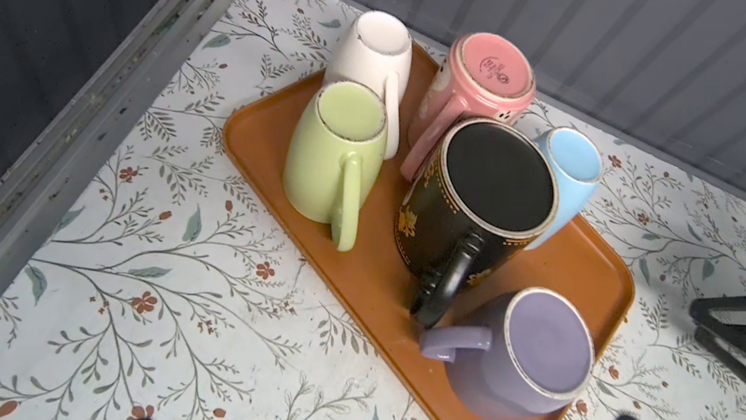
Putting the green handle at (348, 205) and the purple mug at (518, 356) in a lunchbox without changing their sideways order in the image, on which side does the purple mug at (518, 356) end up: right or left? Right.
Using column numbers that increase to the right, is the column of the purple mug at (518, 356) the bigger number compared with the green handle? Yes.
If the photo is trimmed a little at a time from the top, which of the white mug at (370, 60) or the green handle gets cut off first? The white mug.
